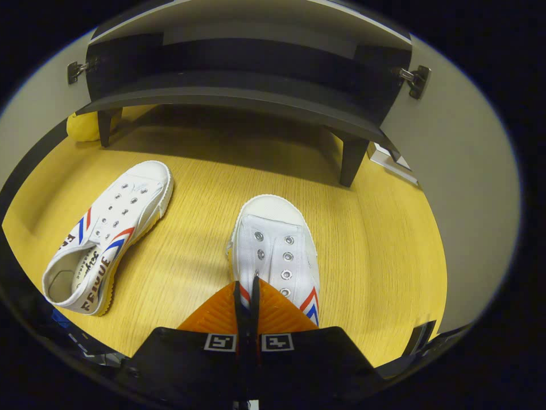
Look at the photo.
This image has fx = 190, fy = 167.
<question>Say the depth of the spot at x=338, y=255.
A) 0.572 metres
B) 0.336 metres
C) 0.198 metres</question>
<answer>C</answer>
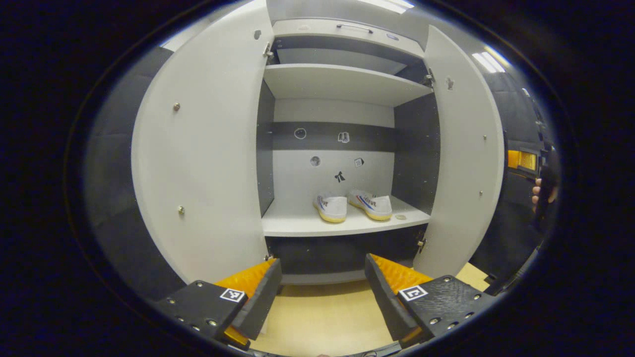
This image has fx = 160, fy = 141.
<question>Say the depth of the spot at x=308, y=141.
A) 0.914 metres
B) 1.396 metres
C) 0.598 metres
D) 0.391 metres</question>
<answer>C</answer>
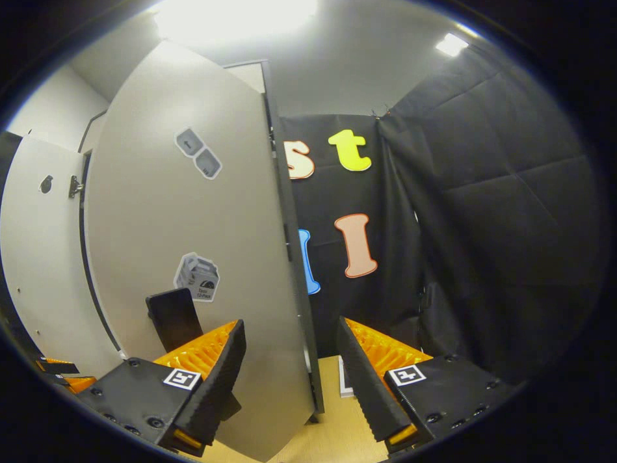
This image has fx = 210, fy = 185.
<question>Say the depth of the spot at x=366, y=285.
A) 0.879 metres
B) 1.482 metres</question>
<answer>A</answer>
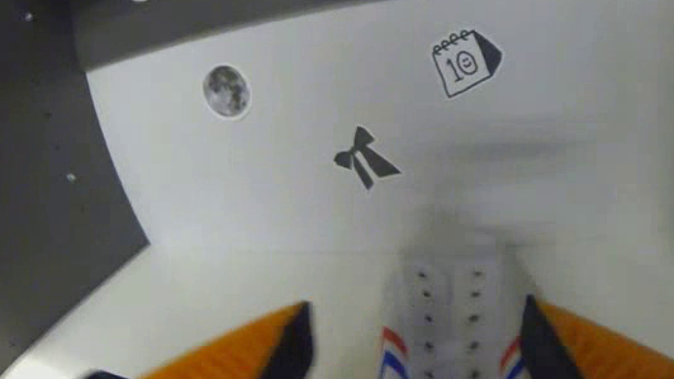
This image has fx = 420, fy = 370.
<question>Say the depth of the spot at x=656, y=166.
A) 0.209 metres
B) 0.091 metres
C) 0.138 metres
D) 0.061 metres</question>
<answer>A</answer>
